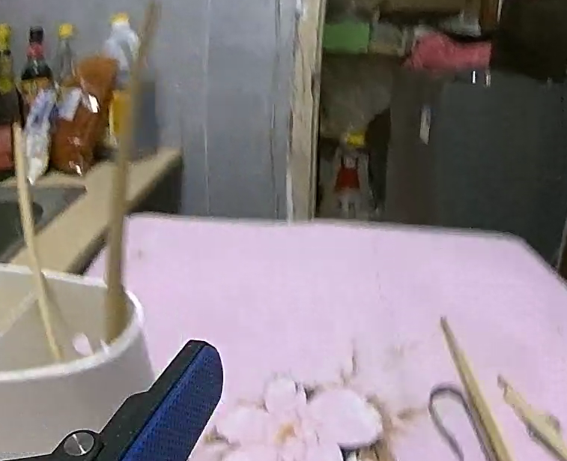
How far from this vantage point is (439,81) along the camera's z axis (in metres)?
1.155

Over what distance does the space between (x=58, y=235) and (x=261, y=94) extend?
46.1 centimetres

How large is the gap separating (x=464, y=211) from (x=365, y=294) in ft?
3.209

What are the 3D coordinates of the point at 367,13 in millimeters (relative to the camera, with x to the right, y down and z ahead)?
(331, -959, 1859)

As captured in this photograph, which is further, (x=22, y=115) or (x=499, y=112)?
(x=499, y=112)

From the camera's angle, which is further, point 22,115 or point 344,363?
point 22,115

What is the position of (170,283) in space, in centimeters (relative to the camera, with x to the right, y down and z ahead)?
(-10.5, 4.8, 41.0)

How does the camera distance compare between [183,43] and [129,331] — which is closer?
[129,331]

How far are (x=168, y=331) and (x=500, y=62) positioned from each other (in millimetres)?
1588

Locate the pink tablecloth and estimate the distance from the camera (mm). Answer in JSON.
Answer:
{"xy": [332, 279], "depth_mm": 413}

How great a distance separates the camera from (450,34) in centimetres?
177.1

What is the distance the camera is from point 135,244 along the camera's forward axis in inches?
18.77

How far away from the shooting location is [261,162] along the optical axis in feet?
2.847

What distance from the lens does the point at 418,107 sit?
1322mm

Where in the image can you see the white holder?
(10,384)

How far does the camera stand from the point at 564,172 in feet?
3.945

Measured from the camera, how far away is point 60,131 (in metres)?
0.702

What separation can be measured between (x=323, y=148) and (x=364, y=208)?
38.0cm

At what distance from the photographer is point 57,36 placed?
776 mm
